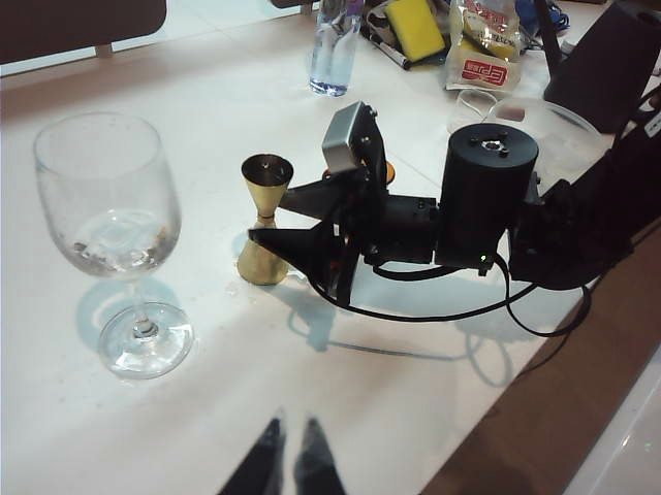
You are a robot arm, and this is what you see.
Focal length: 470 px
<question>Ranking the spot at pixel [323, 443] and the spot at pixel [442, 293] by distance from the camera, which comes out farther?</question>
<answer>spot at pixel [442, 293]</answer>
<question>camera to the spot at pixel [27, 173] longer than camera to the spot at pixel [615, 18]?</question>
<answer>no</answer>
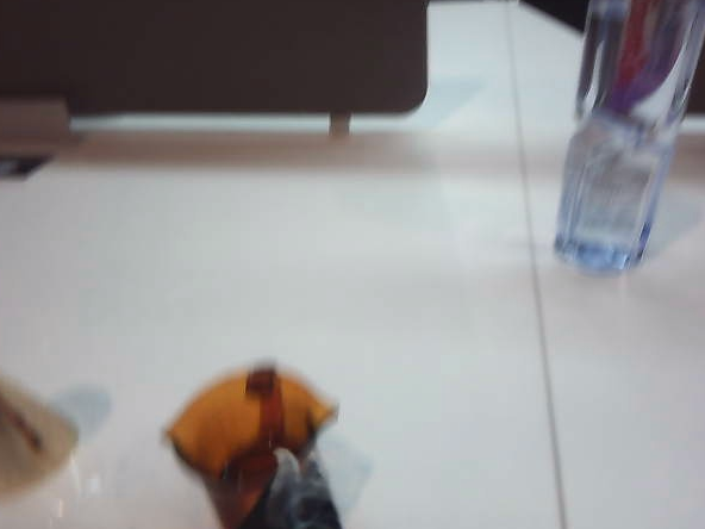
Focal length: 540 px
<question>Ranking the spot at pixel [525, 56] and the spot at pixel [653, 365] by distance from the camera, which comes out farther?</question>
<answer>spot at pixel [525, 56]</answer>
<question>camera to the spot at pixel [553, 242] longer than camera to the spot at pixel [555, 328]?</question>
<answer>yes</answer>
